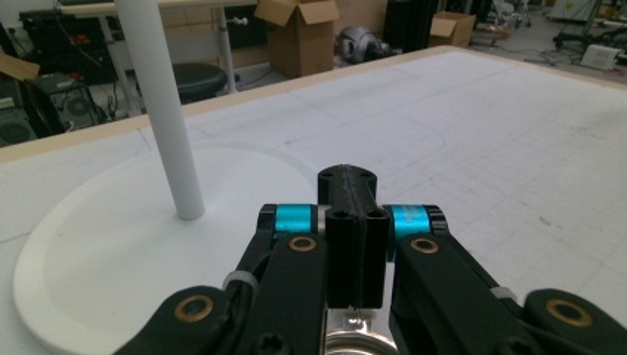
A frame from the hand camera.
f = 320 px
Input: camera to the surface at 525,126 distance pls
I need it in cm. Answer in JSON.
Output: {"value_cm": 38.2}
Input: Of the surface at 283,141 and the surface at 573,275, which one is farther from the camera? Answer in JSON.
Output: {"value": "surface at 283,141"}
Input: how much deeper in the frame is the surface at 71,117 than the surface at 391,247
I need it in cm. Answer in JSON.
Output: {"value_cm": 128.1}
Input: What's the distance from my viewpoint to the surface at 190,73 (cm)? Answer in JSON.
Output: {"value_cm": 117.5}
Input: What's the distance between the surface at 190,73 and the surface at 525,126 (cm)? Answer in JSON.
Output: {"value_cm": 110.9}
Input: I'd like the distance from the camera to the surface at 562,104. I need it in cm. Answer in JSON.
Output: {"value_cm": 44.3}
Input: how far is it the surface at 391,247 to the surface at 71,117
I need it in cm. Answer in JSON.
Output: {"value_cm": 168.0}
